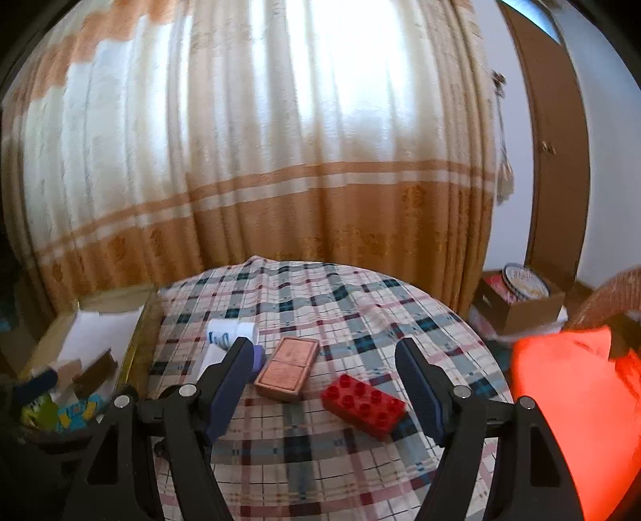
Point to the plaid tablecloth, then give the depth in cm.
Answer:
(321, 305), 33.9 cm

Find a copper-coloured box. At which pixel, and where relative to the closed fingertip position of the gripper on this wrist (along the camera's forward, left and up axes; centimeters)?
(287, 368), offset (8.7, 3.4, -4.9)

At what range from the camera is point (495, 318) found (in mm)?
733

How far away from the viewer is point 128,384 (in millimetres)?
159

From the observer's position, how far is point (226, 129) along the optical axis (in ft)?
1.614

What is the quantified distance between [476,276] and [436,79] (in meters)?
0.658

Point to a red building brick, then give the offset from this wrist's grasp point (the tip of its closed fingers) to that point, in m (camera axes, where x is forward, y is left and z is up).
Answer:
(363, 406), offset (0.037, -0.030, -0.062)

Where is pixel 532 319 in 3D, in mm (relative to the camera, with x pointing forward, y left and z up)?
(667, -789, -163)

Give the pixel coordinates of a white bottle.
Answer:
[230,332]

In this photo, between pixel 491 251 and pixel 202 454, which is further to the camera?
pixel 491 251

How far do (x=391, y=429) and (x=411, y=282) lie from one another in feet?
2.371

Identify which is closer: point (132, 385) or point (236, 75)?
point (132, 385)

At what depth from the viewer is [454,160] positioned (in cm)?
57.9

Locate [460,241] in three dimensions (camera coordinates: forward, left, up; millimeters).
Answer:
(686, -434, 110)

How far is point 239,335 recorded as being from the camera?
25.0 cm

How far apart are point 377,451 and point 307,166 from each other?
56.9 cm

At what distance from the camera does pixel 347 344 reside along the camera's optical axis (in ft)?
0.859

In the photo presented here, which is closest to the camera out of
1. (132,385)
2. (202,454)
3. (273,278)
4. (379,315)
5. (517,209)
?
(202,454)

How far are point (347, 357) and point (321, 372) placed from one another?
0.105 feet

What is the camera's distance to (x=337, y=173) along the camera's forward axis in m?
0.578

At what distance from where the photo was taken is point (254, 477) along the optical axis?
12.8 cm
